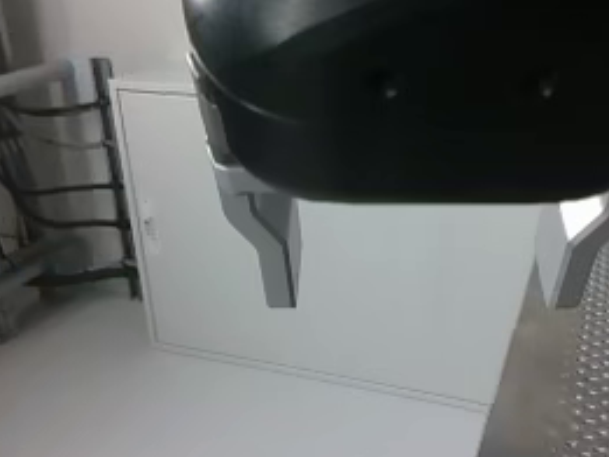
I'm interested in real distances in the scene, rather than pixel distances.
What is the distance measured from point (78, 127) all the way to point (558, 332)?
1641 millimetres

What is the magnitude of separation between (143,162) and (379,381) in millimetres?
758

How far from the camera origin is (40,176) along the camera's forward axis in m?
2.055

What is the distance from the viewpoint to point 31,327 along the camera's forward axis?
2.043 metres

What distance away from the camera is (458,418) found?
1580mm

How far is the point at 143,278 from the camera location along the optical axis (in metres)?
1.840

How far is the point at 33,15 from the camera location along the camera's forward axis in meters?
1.952

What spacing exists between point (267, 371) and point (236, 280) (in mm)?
256

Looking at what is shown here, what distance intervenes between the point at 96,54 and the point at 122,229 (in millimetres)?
478

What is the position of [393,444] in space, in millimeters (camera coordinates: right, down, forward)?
(191, 468, 1510)

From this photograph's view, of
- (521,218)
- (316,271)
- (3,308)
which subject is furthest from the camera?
(3,308)

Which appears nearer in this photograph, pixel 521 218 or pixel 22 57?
pixel 521 218

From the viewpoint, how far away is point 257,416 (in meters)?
1.628

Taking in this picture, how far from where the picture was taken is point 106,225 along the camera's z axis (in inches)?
82.19

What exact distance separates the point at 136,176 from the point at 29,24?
0.581m

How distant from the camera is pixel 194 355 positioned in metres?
1.875

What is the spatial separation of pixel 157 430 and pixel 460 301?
73.2 centimetres

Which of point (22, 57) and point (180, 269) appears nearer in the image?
point (180, 269)

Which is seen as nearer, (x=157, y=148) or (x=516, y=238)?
(x=516, y=238)

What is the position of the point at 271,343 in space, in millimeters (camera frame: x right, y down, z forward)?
(-81, 287, 1760)

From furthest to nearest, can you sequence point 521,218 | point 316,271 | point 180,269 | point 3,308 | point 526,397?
point 3,308 → point 180,269 → point 316,271 → point 521,218 → point 526,397

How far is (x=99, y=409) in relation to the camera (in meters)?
1.686

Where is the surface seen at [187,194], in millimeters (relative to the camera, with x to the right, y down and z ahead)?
(-269, -78, 1682)
